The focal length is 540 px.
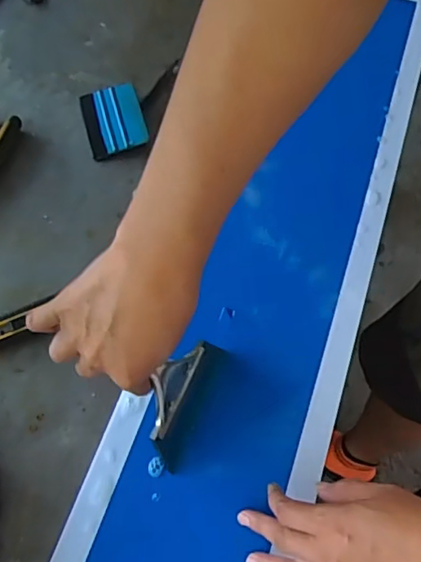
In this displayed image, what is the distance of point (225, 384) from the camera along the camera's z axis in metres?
0.563

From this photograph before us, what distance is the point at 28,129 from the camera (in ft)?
2.118

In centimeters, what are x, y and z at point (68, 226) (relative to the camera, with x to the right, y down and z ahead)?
(-15.8, -6.1, 59.8)

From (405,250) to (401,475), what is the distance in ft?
1.893

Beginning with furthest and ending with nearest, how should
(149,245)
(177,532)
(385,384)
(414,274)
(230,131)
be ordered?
(414,274)
(385,384)
(177,532)
(149,245)
(230,131)

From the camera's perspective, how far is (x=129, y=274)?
1.093ft

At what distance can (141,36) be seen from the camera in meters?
0.722

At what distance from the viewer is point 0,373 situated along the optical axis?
0.519 metres

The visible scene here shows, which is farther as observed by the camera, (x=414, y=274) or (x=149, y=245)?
(x=414, y=274)

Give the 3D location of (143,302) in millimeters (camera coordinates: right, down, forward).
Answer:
(-42, 13, 337)

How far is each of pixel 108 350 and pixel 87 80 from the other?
449 millimetres

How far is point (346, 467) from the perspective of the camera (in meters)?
1.181

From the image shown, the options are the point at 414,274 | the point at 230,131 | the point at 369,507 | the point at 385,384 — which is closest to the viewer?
the point at 230,131

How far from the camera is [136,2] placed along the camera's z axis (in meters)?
0.741

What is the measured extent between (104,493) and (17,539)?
82 millimetres

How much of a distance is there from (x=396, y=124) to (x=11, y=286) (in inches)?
19.41

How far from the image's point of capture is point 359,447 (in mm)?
1128

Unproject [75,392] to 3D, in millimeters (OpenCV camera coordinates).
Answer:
(-131, 108, 519)

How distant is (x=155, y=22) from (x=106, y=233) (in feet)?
1.062

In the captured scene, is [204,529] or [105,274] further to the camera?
[204,529]

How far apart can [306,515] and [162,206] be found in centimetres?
26.2

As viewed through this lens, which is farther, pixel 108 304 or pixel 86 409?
pixel 86 409

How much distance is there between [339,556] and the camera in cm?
38.9
